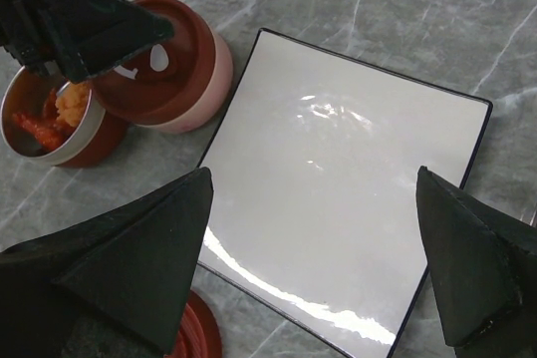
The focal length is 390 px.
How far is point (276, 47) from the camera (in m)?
0.357
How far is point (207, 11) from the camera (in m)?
0.416
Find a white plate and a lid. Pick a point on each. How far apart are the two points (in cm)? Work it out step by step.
White plate: pixel (323, 141), depth ≈ 33.4 cm
Lid: pixel (154, 87), depth ≈ 33.1 cm
Offset in the image plane ≈ 15.0 cm
Depth offset = 33.4 − 33.1 = 0.3 cm
Distance = √(offset in the image plane² + depth offset²) = √(15.0² + 0.3²) = 15.0 cm
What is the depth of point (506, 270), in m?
0.072
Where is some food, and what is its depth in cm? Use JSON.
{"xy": [51, 129], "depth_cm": 37.1}
